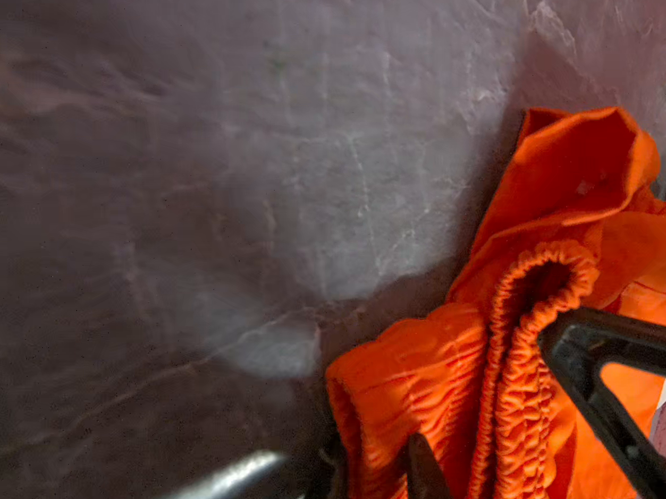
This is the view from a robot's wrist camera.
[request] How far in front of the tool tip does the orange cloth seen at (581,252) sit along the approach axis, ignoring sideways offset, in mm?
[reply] 26
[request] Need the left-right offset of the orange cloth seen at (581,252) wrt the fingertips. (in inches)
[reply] right: 2.2
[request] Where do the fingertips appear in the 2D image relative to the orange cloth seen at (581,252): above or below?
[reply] below
